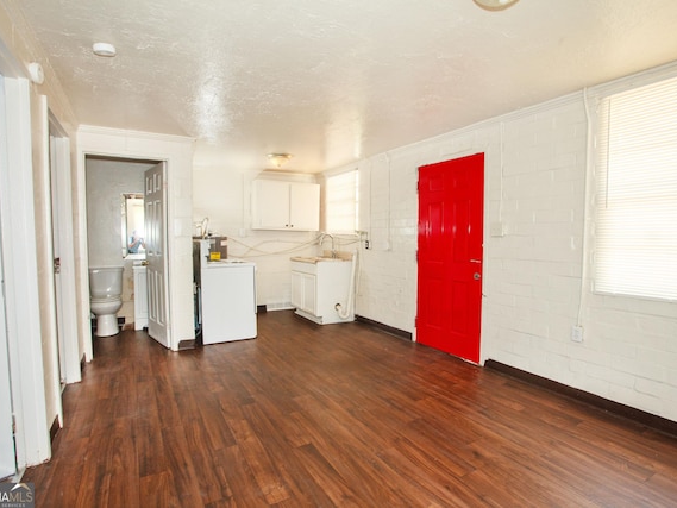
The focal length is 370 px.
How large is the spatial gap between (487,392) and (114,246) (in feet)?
15.6

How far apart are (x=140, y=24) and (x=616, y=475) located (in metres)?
3.45

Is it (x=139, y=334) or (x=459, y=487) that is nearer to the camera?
(x=459, y=487)

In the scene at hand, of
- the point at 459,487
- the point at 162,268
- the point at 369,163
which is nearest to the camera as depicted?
the point at 459,487

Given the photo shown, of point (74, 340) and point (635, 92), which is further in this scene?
point (74, 340)

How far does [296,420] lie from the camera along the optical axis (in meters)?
2.55

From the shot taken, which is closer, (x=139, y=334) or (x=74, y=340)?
(x=74, y=340)

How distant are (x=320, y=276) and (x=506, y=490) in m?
3.66

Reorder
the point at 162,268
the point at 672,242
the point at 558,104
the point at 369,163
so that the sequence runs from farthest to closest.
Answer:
the point at 369,163
the point at 162,268
the point at 558,104
the point at 672,242

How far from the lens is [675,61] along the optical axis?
2311 mm

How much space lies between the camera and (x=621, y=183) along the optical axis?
261cm

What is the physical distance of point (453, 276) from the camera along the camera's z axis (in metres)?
3.93

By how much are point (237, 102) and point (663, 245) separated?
3240mm

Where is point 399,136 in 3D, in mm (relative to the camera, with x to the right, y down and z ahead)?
(661, -1283, 4058)

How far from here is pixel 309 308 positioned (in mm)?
5411

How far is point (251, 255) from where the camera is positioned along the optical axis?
20.2 feet

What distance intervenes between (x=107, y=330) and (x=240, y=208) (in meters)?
2.54

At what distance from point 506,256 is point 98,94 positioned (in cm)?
364

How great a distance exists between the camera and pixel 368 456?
7.03ft

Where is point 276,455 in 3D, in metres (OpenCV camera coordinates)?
(-0.36, 1.16, 2.15)

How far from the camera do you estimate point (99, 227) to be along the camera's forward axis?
16.0 feet

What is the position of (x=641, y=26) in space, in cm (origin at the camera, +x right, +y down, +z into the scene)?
(157, -118, 193)

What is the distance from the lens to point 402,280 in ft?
15.3
